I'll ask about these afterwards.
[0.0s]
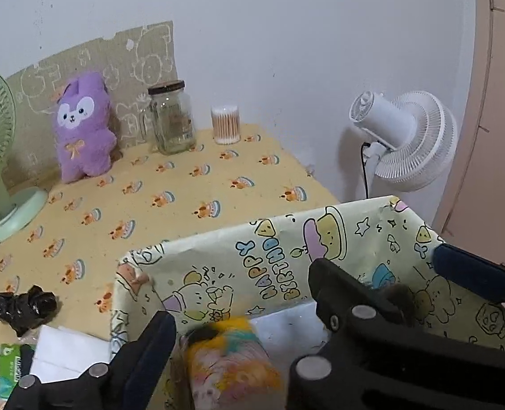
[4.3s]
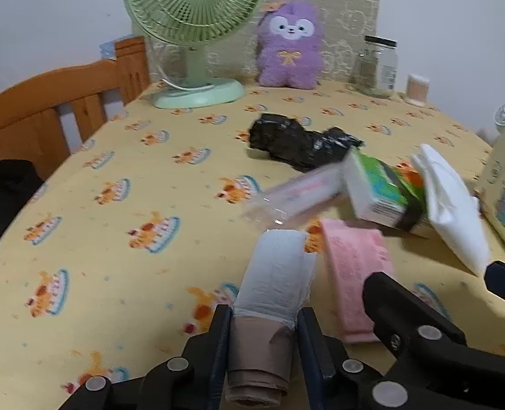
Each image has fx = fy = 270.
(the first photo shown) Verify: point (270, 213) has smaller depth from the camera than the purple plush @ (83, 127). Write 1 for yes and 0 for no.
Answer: 1
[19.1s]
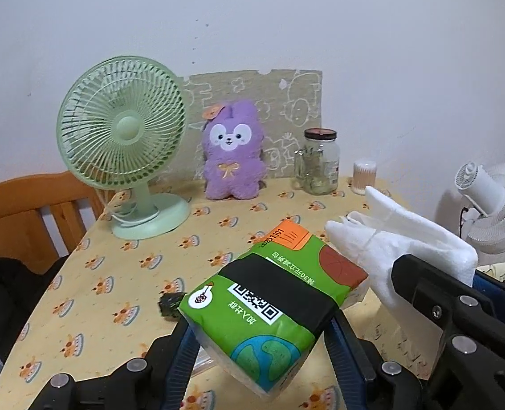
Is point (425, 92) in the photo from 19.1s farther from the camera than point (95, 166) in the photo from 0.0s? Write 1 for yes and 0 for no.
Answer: 1
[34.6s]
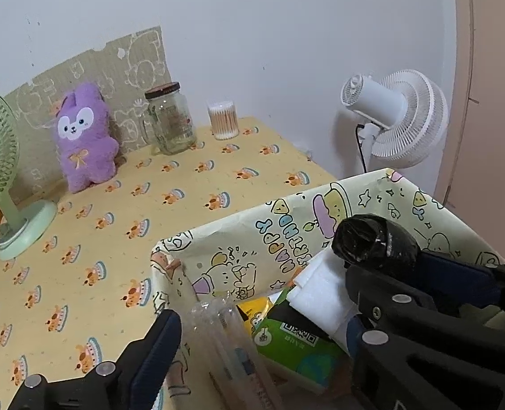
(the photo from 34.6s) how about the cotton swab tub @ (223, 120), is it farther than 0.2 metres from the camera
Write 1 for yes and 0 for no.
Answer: 1
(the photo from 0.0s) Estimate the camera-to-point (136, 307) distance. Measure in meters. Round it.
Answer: 0.13
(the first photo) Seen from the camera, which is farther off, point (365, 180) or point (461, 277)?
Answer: point (365, 180)
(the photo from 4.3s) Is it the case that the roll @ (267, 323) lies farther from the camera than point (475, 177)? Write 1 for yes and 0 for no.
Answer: 0
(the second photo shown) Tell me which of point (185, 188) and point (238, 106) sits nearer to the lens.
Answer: point (185, 188)
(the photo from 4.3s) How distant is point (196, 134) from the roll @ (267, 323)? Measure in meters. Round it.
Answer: 0.28
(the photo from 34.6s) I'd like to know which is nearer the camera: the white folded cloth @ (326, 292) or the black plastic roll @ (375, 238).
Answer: black plastic roll
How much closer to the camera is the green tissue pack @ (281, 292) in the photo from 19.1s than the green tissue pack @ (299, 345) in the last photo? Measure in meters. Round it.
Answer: 0.04
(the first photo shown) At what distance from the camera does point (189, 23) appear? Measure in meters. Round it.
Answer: 0.50
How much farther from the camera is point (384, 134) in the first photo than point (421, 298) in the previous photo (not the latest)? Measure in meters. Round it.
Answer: 0.52
